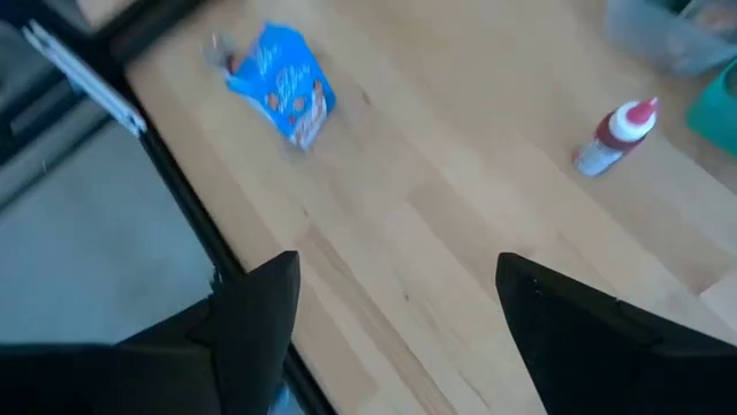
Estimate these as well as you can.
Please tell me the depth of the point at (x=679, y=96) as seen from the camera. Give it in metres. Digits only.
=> 0.375
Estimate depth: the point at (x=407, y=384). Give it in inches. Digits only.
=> 14.4
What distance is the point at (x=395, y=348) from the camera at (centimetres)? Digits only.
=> 37.5
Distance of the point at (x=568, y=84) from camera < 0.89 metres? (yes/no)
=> yes
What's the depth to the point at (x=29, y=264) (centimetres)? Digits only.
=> 141.6
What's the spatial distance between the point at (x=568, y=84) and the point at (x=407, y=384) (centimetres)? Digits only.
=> 35.5
